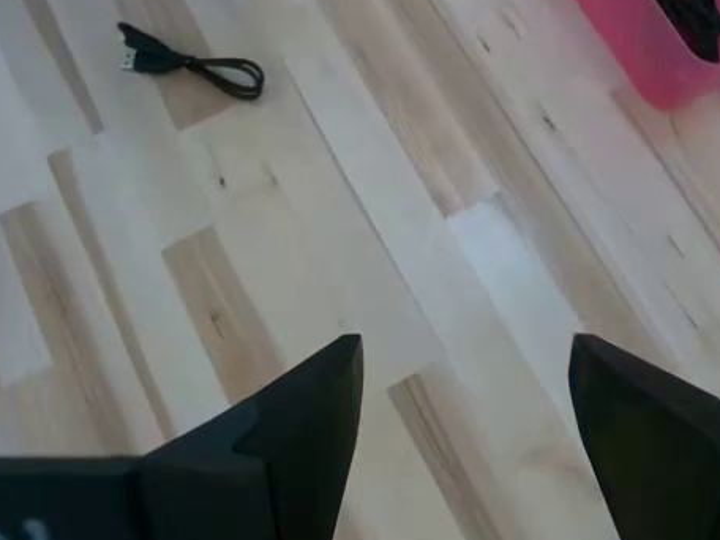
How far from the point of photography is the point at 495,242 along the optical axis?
0.350 m

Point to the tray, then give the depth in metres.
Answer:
(667, 68), 0.327 metres

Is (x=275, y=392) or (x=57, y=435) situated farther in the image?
(x=57, y=435)

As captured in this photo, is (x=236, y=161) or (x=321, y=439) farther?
(x=236, y=161)

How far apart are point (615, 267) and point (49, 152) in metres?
0.423

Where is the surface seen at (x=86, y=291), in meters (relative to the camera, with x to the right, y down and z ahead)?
(-0.190, 0.015, 0.377)

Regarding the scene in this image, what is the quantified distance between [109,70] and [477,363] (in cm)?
35.8

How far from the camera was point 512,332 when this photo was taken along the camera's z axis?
33.5cm

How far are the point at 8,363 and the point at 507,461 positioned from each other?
34.2 cm

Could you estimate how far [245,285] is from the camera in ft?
1.196

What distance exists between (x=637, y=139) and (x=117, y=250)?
0.386 m

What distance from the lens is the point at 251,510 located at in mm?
55

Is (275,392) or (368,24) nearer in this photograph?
(275,392)

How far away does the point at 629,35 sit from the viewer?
13.63 inches

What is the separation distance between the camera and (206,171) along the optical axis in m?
0.387

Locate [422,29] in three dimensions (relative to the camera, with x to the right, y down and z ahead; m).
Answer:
(0.049, -0.189, 0.393)

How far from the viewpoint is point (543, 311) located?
1.102 ft

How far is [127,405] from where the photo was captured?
0.356 m
